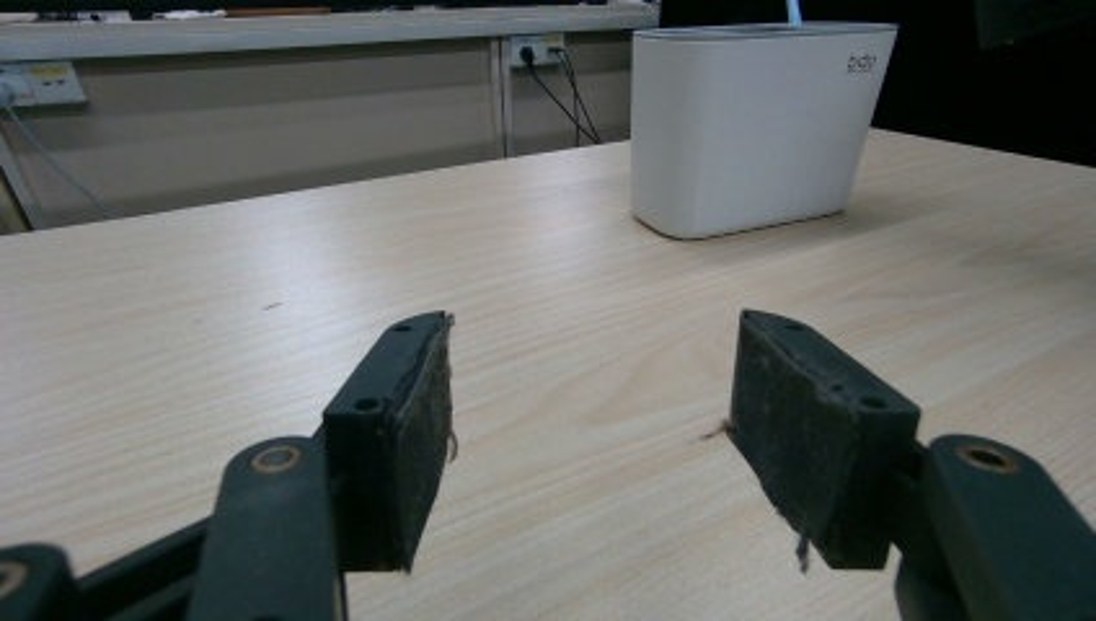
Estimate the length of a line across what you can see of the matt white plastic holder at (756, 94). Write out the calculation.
Actual span ≈ 14.5 cm
Edges: (632, 130), (867, 130)
Span in pixels = 867 − 632 = 235 px
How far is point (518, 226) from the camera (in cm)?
36.4
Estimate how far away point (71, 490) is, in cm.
17.5
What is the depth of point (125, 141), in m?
1.263
